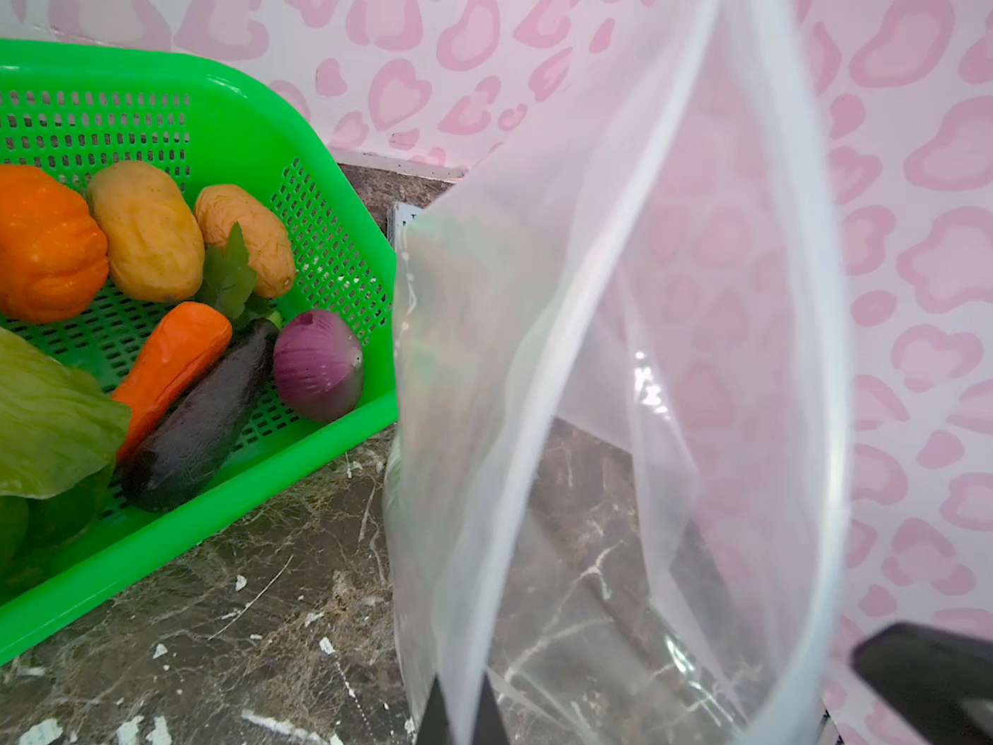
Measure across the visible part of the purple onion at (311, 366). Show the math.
Actual span ≈ 5.8 cm
Endpoints: (273, 366), (362, 366)
Span in pixels = 362 - 273 = 89 px
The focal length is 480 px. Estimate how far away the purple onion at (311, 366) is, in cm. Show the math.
Distance = focal length × actual span / span in pixels = 480 × 5.8 / 89 = 31.3 cm
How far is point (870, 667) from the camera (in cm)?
9.1
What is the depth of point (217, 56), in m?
0.40
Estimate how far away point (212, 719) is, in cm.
27.2
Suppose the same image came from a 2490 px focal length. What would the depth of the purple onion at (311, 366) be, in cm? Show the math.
Distance = focal length × actual span / span in pixels = 2490 × 5.8 / 89 = 162.3 cm
